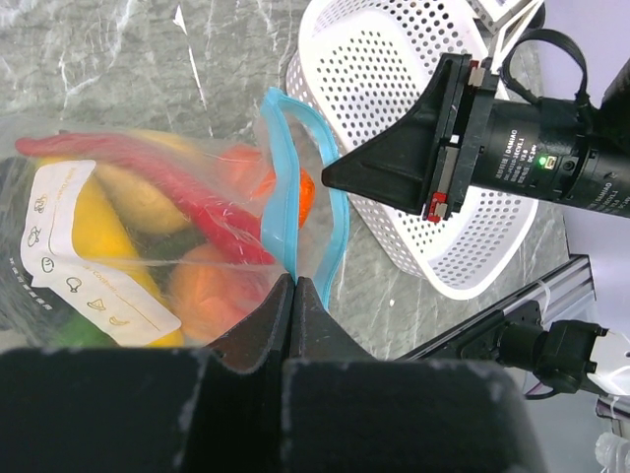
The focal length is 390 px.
* **distance the white label at (71,266) to the surface at (490,202) (cm):** 50.4
* **camera distance the surface at (190,201) minus the white label at (71,266) (cm):** 3.7
* **measured distance the surface at (416,358) to the surface at (401,21) (cm):** 42.4
* **camera-nearest of the surface at (430,24) and the surface at (554,310):** surface at (430,24)
* **the surface at (490,202) camera distance (cm):** 53.6
* **lens-to-surface at (294,337) distance (cm):** 8.9
